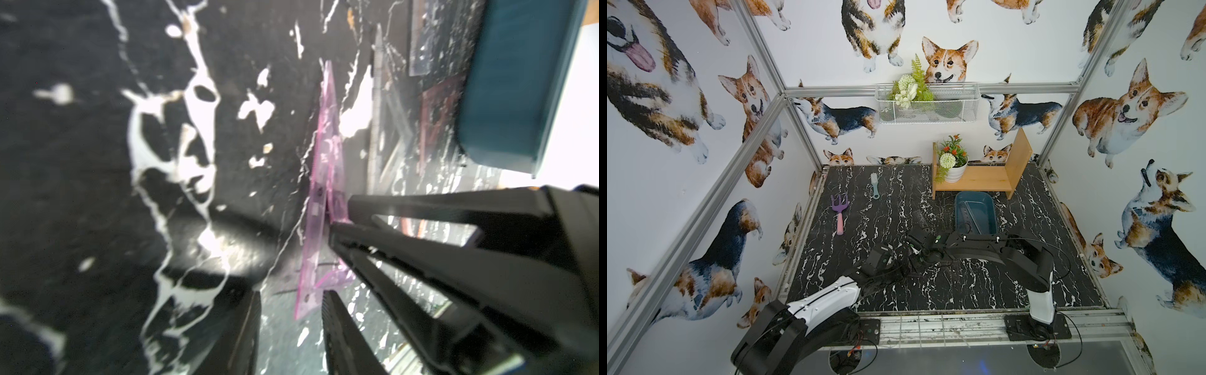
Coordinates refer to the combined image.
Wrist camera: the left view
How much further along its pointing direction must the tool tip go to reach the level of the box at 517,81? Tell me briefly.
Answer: About 13.9 cm along the axis.
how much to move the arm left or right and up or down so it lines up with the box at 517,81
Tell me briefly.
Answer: Translate 19.9 cm right and 8.0 cm up.
